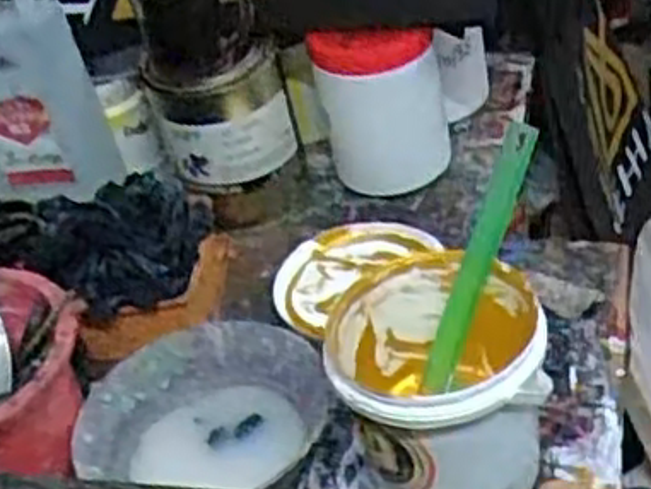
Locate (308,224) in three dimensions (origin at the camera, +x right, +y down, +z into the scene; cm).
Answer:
(-1.3, -1.6, 94.4)

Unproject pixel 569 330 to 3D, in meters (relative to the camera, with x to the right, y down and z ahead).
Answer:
(0.176, 0.062, 0.788)

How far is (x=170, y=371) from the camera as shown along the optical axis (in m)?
0.77

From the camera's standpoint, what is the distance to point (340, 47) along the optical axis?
87.5 centimetres

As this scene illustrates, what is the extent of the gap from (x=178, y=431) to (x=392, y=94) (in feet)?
1.04

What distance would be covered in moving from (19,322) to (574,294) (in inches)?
15.02

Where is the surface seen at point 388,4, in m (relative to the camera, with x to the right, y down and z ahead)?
(0.061, -0.226, 1.053)

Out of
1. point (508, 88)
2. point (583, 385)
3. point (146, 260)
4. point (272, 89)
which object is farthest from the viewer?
point (508, 88)

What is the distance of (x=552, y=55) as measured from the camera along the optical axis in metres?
1.24

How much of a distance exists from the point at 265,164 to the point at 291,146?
2.6cm

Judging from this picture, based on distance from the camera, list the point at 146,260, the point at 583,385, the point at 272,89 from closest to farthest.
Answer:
the point at 583,385, the point at 146,260, the point at 272,89

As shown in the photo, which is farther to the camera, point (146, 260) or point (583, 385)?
point (146, 260)

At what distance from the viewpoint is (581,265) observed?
836mm

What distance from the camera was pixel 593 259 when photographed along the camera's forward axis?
0.84m

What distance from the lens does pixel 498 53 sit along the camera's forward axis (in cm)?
109.8

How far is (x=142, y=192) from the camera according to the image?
2.624 feet

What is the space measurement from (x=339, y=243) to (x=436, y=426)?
1.020 ft

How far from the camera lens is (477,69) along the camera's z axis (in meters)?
0.99

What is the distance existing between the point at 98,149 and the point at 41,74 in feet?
0.26

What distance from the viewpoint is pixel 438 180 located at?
0.96 m

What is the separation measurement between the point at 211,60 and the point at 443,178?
0.730 ft

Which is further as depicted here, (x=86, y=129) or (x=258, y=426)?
(x=86, y=129)

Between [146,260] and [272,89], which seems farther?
[272,89]
